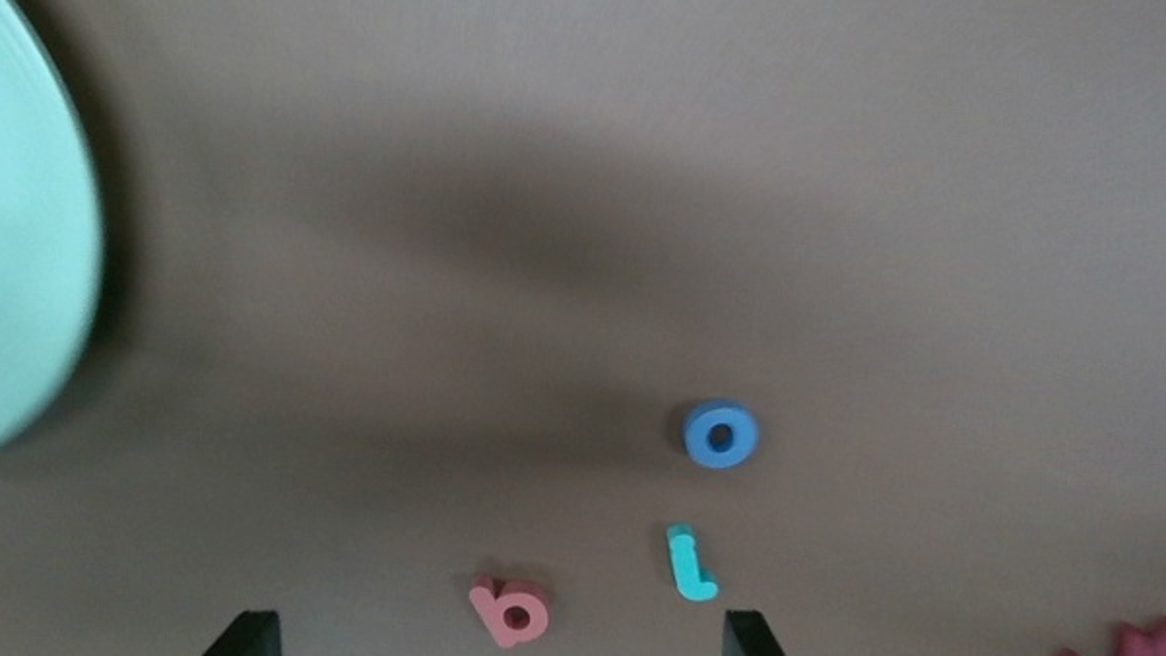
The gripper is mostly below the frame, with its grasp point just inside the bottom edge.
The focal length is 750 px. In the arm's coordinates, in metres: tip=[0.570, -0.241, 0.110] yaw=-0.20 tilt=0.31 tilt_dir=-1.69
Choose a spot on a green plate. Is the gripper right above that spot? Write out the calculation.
Green plate: pixel (12, 212)
Spot straight below the gripper: (513, 395)
Offset right in the picture ≈ -0.155 m
Offset up in the picture ≈ 0.071 m
Picture right, in the arm's axes = (cos(yaw), sin(yaw)) = (cos(-0.20), sin(-0.20)) = (0.980, -0.199)
Picture up, in the arm's axes = (-sin(yaw), cos(yaw)) = (0.199, 0.980)
Move = offset right · picture right + offset up · picture up = -0.155 · (0.980, -0.199) + 0.071 · (0.199, 0.980) = (-0.138, 0.100) m
New position = tip + move = (0.570, -0.241) + (-0.138, 0.100) = (0.432, -0.141) m
Distance to move = √((-0.138)² + 0.100²) = 0.170 m
Lined up (within 0.02 m)? 0.170 ≥ 0.02, so no
